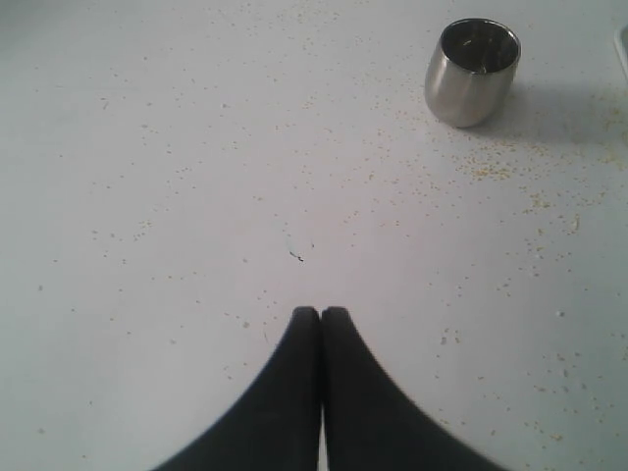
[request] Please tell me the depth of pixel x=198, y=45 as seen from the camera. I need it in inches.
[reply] 20.7 in
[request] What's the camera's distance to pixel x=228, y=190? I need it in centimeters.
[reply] 43.3 cm
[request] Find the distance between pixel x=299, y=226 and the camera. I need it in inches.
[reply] 16.3 in
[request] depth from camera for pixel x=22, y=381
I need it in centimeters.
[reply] 35.7 cm
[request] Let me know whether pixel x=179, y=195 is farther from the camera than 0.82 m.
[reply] no
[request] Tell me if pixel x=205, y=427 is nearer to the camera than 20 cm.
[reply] no
